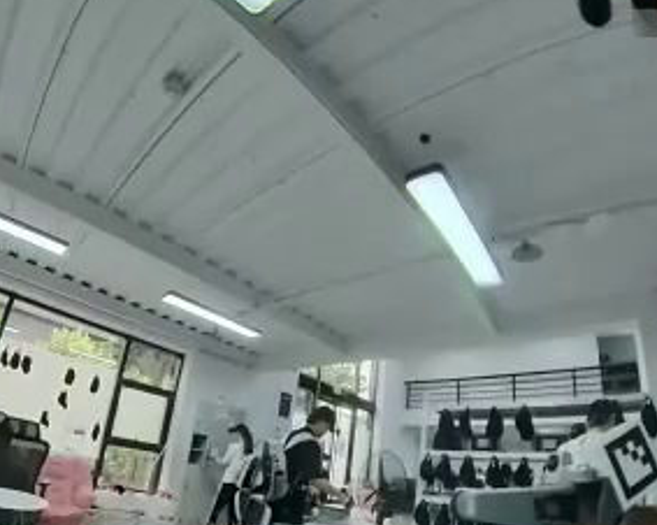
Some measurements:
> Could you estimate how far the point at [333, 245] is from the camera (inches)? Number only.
116.2
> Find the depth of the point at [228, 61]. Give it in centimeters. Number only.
167.3
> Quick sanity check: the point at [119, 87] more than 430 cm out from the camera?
Nope
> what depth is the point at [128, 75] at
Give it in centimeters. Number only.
168.4
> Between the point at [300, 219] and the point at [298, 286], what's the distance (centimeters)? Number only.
106.2
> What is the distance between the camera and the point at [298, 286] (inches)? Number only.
141.3
